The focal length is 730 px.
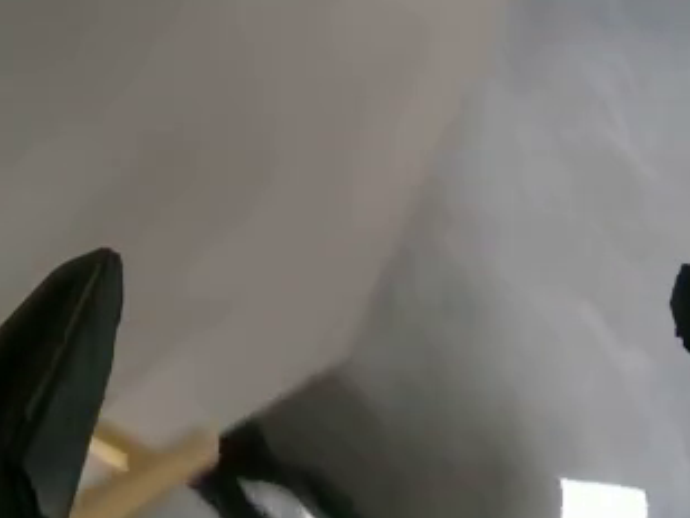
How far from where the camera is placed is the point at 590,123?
688 mm

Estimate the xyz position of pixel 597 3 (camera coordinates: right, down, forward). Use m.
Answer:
(0.234, -0.236, 0.688)

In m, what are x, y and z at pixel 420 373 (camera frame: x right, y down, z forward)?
(0.075, 0.112, 0.709)

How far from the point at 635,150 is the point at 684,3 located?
5.50 inches

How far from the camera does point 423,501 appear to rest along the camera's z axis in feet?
2.275

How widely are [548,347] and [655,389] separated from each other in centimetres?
10.2

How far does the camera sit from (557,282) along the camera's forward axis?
26.82 inches

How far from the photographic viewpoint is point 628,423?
659 millimetres

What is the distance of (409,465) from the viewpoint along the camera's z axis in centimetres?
69.7

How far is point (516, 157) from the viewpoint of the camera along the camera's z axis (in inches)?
27.51

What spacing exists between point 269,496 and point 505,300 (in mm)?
306

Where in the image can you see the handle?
(141, 469)

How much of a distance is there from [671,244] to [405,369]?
27.2cm

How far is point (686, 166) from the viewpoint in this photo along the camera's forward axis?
669 millimetres

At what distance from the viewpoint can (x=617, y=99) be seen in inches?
26.99
